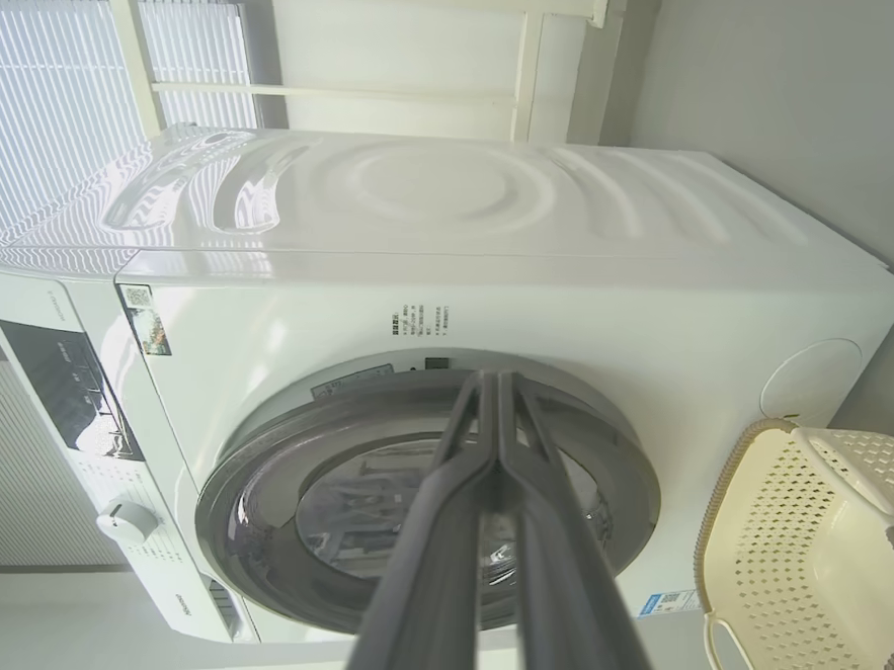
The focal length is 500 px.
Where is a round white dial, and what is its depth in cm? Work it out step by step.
Location: (126, 521)
Endpoints: (107, 505), (145, 539)
Size in pixels = √((145 − 107)² + (539 − 505)²) = 51 px
Actual size ≈ 5.4 cm
Distance = focal length × actual size ÷ size in pixels = 500 × 5.4 ÷ 51 = 52.9 cm
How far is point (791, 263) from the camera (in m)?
0.478
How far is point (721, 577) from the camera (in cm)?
60.4
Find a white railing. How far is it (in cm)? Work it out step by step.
Location: (531, 3)
Endpoints: (119, 40), (540, 40)
Size in pixels = 540 − 119 = 421 px
Actual size ≈ 93.9 cm
Distance = focal length × actual size ÷ size in pixels = 500 × 93.9 ÷ 421 = 111.5 cm
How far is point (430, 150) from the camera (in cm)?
74.8
